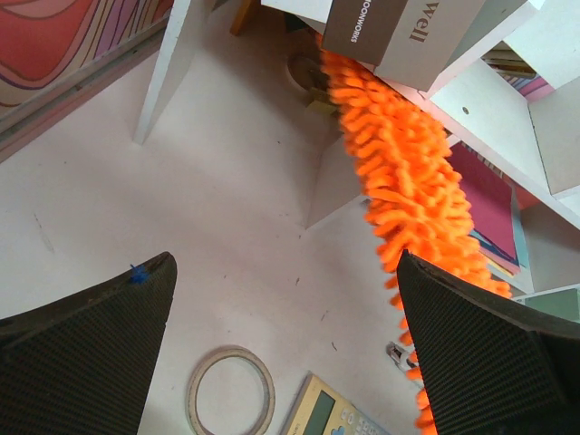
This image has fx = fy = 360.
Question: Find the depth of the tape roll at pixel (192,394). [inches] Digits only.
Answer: 13.2

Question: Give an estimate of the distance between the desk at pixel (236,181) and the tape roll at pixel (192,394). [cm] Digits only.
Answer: 25.3

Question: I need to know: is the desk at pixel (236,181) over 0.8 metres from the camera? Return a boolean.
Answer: False

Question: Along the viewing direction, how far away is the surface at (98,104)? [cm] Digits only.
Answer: 40.9

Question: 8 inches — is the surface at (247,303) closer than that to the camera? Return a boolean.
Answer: False

